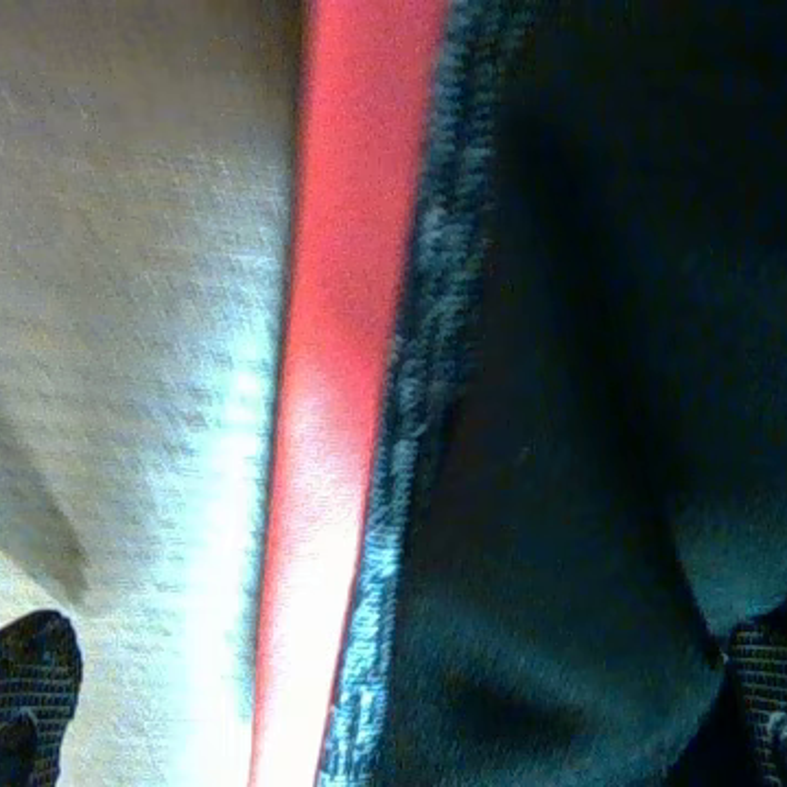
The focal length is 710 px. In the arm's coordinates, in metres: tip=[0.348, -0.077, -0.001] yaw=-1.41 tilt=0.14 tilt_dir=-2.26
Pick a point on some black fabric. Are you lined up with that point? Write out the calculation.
Black fabric: pixel (777, 416)
Going straight down, the gripper lands at: (391, 611)
Offset right in the image: about 0.048 m
Offset up in the image: about 0.031 m
Image right, in the arm's axes = (cos(yaw), sin(yaw)) = (cos(-1.41), sin(-1.41)) = (0.160, -0.987)
Image up, in the arm's axes = (-sin(yaw), cos(yaw)) = (0.987, 0.160)
Move = offset right * image right + offset up * image up = 0.048 * (0.160, -0.987) + 0.031 * (0.987, 0.160) = (0.038, -0.042) m
New position = tip + move = (0.348, -0.077) + (0.038, -0.042) = (0.386, -0.119) m
Length of the move = sqrt(0.038^2 + (-0.042)^2) = 0.057 m
Lined up (within 0.02 m)? 0.057 >= 0.02, so no
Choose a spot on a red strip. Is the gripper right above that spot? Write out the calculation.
Red strip: pixel (374, 36)
Going straight down, the gripper lands at: (391, 611)
Offset right in the image: about -0.001 m
Offset up in the image: about 0.073 m
Image right, in the arm's axes = (cos(yaw), sin(yaw)) = (cos(-1.41), sin(-1.41)) = (0.160, -0.987)
Image up, in the arm's axes = (-sin(yaw), cos(yaw)) = (0.987, 0.160)
Move = offset right * image right + offset up * image up = -0.001 * (0.160, -0.987) + 0.073 * (0.987, 0.160) = (0.072, 0.013) m
New position = tip + move = (0.348, -0.077) + (0.072, 0.013) = (0.420, -0.064) m
Length of the move = sqrt(0.072^2 + 0.013^2) = 0.073 m
Lined up (within 0.02 m)? 0.073 >= 0.02, so no
